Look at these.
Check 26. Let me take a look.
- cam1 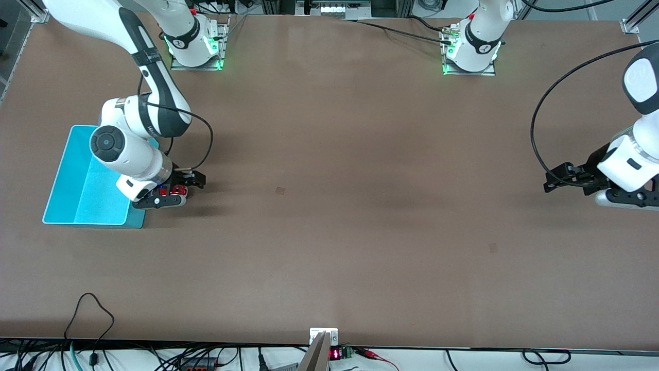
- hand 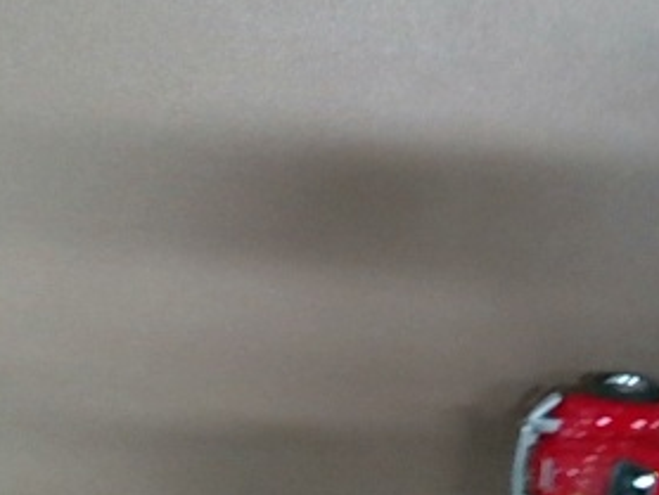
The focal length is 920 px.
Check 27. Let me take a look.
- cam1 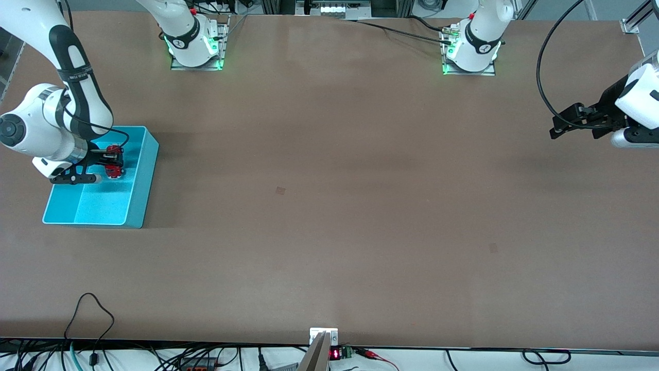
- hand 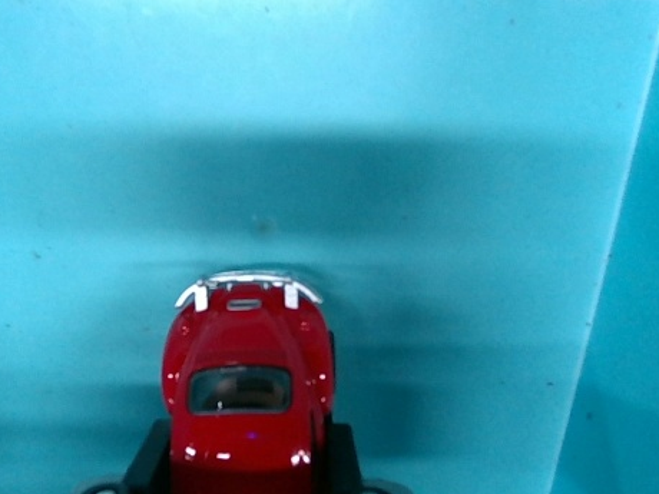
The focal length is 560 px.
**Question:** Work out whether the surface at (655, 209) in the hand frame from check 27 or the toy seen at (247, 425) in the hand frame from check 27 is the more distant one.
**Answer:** The surface at (655, 209) in the hand frame from check 27

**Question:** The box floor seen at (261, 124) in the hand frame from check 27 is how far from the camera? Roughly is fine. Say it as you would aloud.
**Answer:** Six inches

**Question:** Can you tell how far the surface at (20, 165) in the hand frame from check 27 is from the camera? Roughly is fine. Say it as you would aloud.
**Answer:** Six inches

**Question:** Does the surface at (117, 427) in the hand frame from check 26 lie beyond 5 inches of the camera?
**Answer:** Yes

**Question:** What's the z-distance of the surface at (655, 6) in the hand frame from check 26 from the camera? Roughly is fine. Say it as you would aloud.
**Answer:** Nine inches

